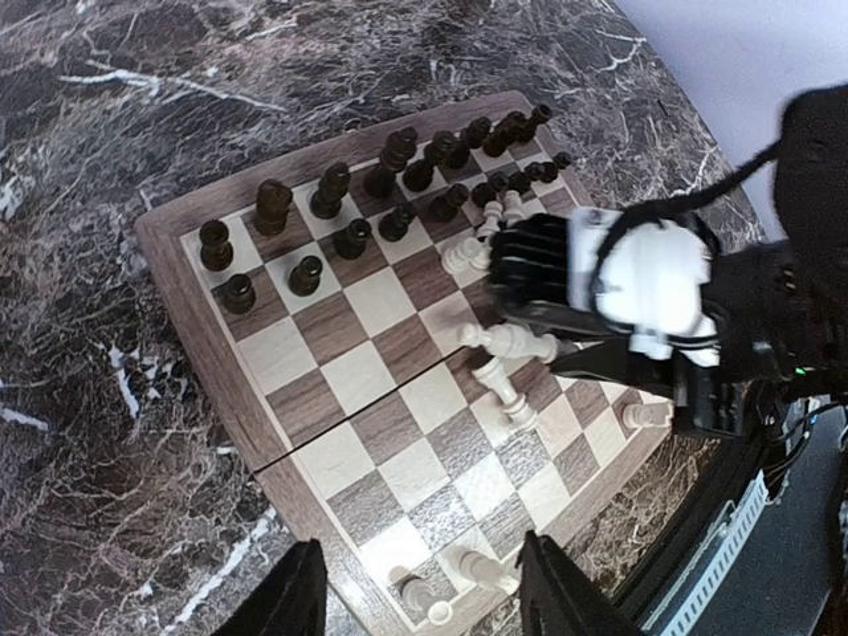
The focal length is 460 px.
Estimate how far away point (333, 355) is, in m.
0.225
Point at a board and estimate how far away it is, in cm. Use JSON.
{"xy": [387, 457], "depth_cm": 22.3}
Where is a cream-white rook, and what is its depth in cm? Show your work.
Position in the image: (505, 341)
Edges: (459, 335), (557, 346)
Size in pixels = √((557 - 459)² + (346 - 335)²) = 99 px
Real size ≈ 5.6 cm
Depth = focal length · real size / size in pixels = 460 · 5.6 / 99 = 26.0 cm
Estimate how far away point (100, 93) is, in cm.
22.6
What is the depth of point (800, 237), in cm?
7.4
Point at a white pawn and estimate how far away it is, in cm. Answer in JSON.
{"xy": [464, 251], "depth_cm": 23.7}
